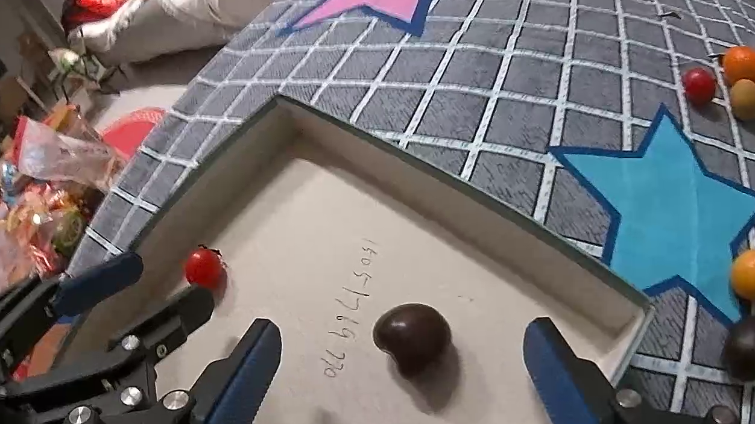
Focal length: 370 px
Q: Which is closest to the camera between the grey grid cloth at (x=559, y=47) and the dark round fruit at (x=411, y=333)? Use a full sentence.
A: When the grey grid cloth at (x=559, y=47) and the dark round fruit at (x=411, y=333) are compared by distance to the camera, the closer is the dark round fruit.
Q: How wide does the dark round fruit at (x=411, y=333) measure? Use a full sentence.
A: The dark round fruit at (x=411, y=333) has a width of 2.3 centimeters.
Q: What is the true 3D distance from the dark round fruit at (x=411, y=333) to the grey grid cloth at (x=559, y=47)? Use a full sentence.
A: Between the dark round fruit at (x=411, y=333) and the grey grid cloth at (x=559, y=47), the distance is 20.7 centimeters.
